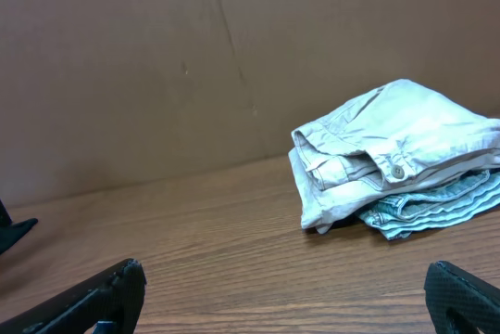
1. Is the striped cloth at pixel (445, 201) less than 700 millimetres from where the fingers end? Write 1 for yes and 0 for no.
1
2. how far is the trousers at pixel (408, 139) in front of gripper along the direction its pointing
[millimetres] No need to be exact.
About 272 millimetres.
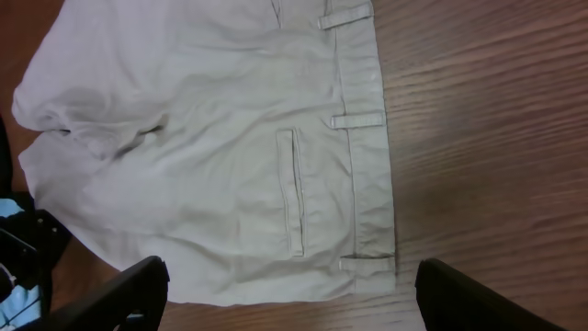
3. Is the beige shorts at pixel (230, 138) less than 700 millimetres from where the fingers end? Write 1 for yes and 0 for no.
1
